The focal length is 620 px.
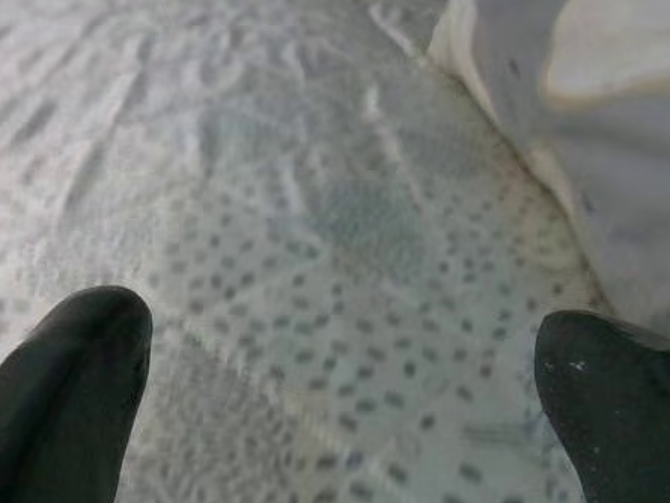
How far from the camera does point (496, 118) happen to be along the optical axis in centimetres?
47.8

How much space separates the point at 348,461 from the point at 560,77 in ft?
0.835

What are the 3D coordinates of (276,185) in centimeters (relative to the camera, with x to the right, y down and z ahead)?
(-3.6, -4.0, 38.0)

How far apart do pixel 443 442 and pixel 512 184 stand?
0.807 feet

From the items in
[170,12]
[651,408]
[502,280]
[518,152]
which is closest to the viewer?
[651,408]

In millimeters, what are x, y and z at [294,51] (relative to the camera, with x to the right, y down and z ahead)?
(-40, -196, 616)

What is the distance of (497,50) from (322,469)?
36.0 cm

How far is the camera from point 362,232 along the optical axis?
1.141ft

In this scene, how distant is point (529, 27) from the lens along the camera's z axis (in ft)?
1.370

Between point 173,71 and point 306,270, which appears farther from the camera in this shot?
point 173,71

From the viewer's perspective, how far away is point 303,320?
0.905 feet

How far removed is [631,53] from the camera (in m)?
0.308

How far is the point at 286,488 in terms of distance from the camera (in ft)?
0.660

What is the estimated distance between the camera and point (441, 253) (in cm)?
34.3

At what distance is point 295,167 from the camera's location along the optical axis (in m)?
0.404

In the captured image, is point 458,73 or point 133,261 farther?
point 458,73

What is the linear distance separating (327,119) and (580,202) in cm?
21.7

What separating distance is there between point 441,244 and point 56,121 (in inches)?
10.96

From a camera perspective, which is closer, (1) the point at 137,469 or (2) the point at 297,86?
(1) the point at 137,469

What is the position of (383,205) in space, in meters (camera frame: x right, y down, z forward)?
(0.029, -0.027, 0.378)

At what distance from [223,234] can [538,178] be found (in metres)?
0.224

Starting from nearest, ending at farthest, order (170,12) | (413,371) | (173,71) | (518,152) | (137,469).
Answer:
(137,469)
(413,371)
(518,152)
(173,71)
(170,12)

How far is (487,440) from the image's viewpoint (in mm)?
232
